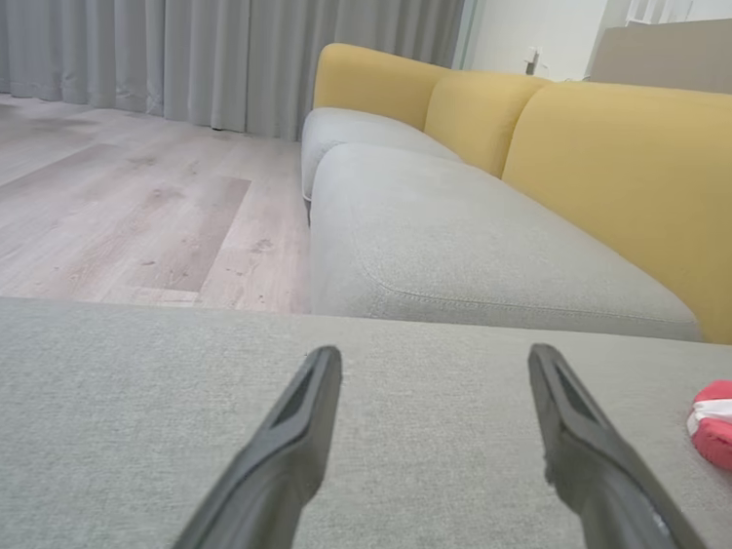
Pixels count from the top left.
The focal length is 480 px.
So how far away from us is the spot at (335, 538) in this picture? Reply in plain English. The scene depth at the spot at (335, 538) is 0.190m.
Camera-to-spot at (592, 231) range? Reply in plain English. From where the picture was taken, the spot at (592, 231) is about 1.061m away.
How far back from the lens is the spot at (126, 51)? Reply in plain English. In camera coordinates, the spot at (126, 51) has a depth of 3.277m.
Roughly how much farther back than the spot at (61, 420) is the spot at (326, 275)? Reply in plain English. Depth-wise, the spot at (326, 275) exceeds the spot at (61, 420) by 0.524m.
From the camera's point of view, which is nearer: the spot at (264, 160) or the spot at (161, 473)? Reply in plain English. Between the spot at (264, 160) and the spot at (161, 473), the lens is nearest to the spot at (161, 473).
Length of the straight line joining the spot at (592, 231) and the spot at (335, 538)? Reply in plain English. The spot at (335, 538) lies at a distance from the spot at (592, 231) of about 1.044m.
